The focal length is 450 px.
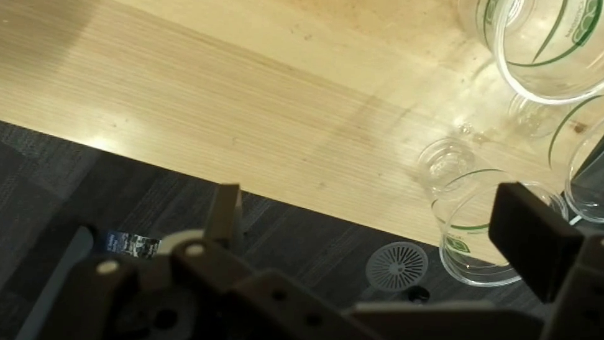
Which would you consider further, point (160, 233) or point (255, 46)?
point (160, 233)

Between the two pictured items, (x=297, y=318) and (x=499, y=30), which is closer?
(x=297, y=318)

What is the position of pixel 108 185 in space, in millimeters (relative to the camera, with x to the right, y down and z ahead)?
(-593, 48, 1380)

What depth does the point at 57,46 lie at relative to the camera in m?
0.348

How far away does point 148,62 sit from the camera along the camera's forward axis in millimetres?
360

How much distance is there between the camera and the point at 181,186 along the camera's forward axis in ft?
4.623

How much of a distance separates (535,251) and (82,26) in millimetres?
341

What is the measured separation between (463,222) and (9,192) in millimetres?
1382

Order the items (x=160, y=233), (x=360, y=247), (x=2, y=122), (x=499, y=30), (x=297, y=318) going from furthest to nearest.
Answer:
(x=360, y=247) → (x=160, y=233) → (x=2, y=122) → (x=499, y=30) → (x=297, y=318)

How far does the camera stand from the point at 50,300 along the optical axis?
1117 mm

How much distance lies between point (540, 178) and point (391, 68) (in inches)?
7.67

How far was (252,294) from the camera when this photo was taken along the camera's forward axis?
8.9cm

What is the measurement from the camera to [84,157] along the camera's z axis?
1.332m

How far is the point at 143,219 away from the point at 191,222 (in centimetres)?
15.1

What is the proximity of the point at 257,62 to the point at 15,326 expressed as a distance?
5.571ft

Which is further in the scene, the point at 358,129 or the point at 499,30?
the point at 358,129

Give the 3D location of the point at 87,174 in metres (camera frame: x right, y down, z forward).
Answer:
(-0.647, 0.015, 1.357)

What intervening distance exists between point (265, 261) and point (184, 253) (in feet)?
4.915

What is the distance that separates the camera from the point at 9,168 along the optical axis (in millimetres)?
1324

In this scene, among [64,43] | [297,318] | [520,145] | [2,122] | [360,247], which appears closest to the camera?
[297,318]

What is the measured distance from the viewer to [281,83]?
1.240ft

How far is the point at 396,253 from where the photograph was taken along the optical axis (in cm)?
161.4

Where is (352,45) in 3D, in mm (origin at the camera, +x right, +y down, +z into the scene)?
(40, -100, 369)
